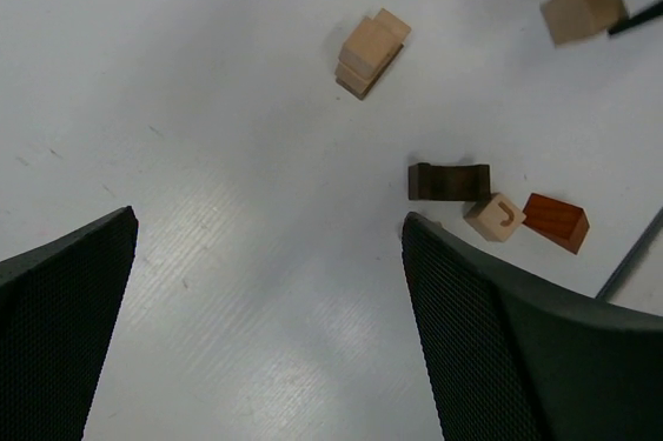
Tell me the width of the reddish-brown block at (559, 220) in the real world. In millimetres, please. Tell me briefly.

Something like 34 millimetres.

How wide should I open the fingers to get around the tan cube at (496, 216), in millimetres? Tell me briefly.

Probably around 35 millimetres.

